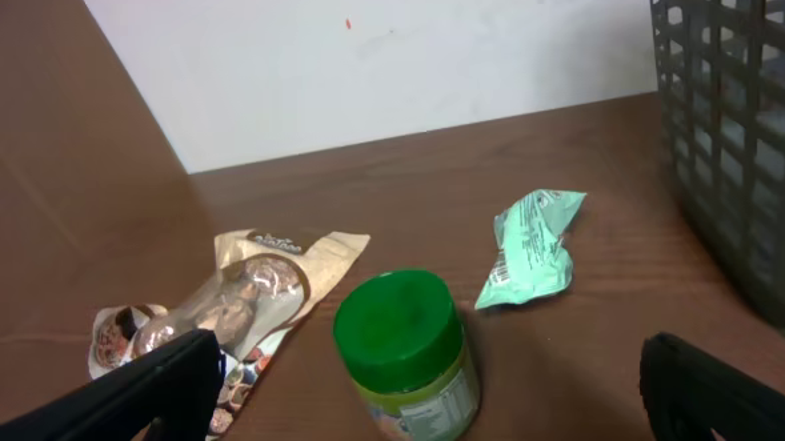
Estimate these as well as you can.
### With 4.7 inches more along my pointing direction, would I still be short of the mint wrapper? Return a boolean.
True

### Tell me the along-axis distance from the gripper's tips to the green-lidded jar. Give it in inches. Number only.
3.4

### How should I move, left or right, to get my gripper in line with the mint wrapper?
right

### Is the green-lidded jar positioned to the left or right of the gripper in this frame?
left

